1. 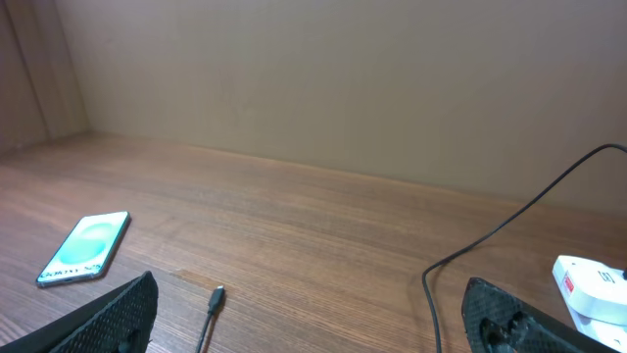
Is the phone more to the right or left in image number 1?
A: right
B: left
B: left
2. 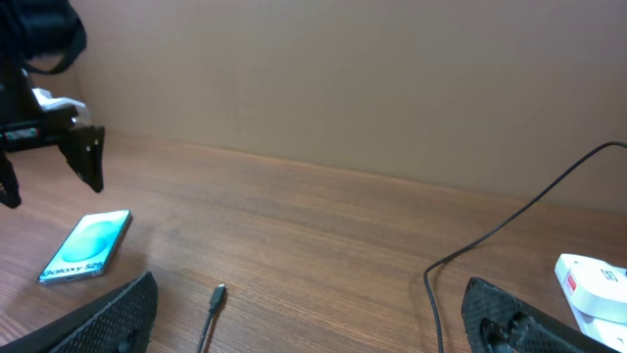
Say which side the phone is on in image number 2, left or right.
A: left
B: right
A: left
